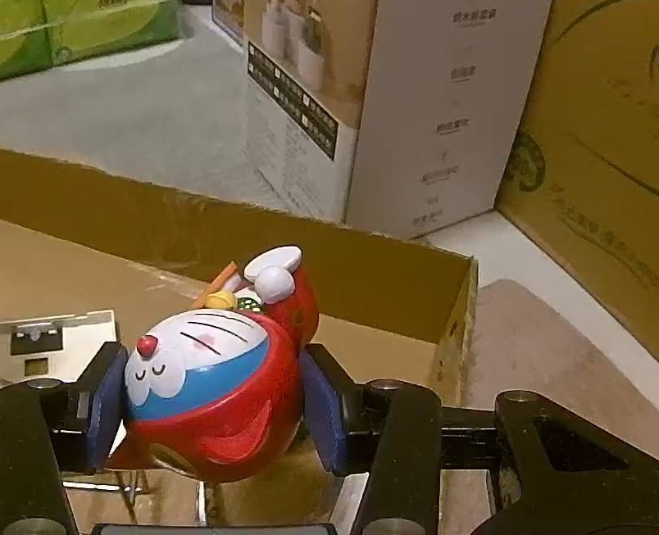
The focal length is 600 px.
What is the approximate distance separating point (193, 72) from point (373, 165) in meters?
0.26

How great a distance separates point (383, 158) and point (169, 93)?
0.795 feet

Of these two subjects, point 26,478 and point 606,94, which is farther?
point 606,94

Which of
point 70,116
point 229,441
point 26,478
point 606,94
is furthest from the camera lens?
point 70,116

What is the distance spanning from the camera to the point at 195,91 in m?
0.49

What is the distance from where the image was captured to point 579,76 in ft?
1.05

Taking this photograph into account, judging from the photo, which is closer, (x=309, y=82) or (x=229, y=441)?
(x=229, y=441)

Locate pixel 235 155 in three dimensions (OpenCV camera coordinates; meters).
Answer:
(-0.067, -0.080, 0.431)

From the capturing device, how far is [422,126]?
32.2cm

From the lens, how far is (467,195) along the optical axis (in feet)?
1.28

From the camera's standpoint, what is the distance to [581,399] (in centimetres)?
31.3

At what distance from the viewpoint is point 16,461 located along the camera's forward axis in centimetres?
6.8

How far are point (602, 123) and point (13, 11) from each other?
460mm

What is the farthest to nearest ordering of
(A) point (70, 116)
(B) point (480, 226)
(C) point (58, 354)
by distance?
(A) point (70, 116)
(B) point (480, 226)
(C) point (58, 354)

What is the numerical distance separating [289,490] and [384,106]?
18.7cm

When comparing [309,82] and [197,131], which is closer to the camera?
[309,82]

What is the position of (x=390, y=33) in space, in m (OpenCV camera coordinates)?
(0.031, -0.106, 0.268)

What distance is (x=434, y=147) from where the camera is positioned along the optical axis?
0.34m

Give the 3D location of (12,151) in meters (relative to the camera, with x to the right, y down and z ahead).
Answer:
(-0.175, -0.064, 0.304)

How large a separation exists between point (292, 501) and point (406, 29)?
219mm

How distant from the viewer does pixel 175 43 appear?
550mm

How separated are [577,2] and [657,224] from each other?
129mm

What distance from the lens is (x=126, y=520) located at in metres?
0.23
